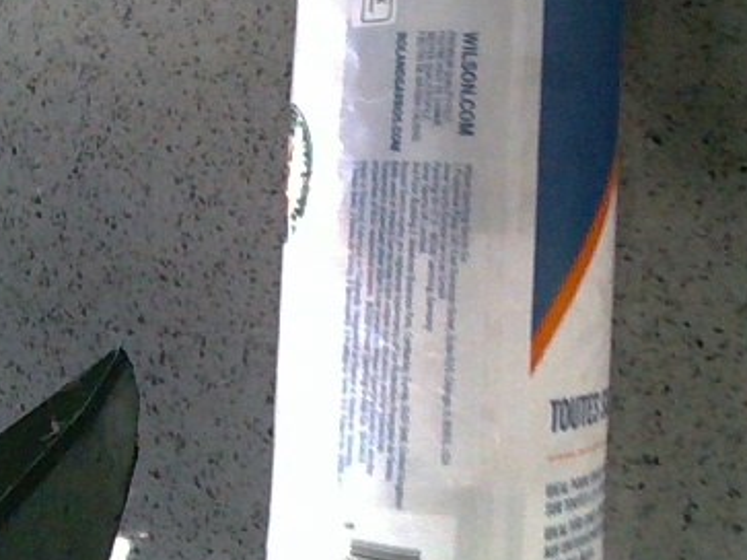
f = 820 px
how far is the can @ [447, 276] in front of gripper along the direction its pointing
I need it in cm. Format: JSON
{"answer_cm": 4.9}
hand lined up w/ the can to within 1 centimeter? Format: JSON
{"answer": false}
